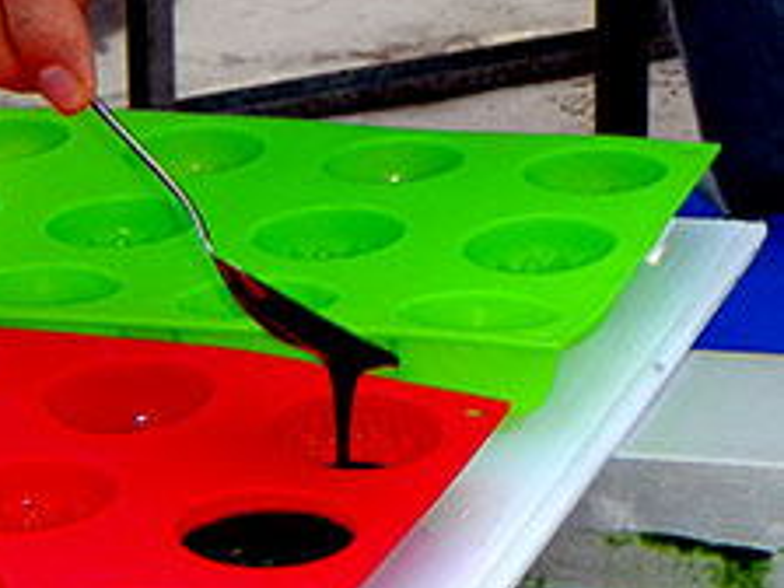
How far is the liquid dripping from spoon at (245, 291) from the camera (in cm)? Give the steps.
Opposite edges: (98, 97), (349, 462)
Actual span parallel to the image plane ≈ 11.4 cm
Span in pixels = √((349 − 98)² + (462 − 97)²) = 443 px
Focal length ≈ 4910 px
Depth = focal length × actual span ÷ span in pixels = 4910 × 11.4 ÷ 443 = 126.4 cm
